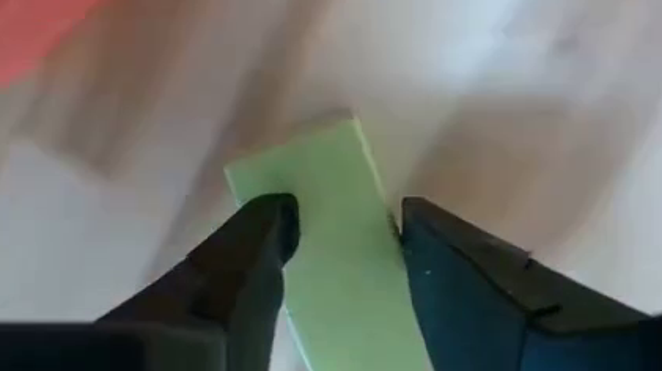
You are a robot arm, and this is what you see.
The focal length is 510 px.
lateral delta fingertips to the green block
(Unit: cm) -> 0.3cm right, approximately.
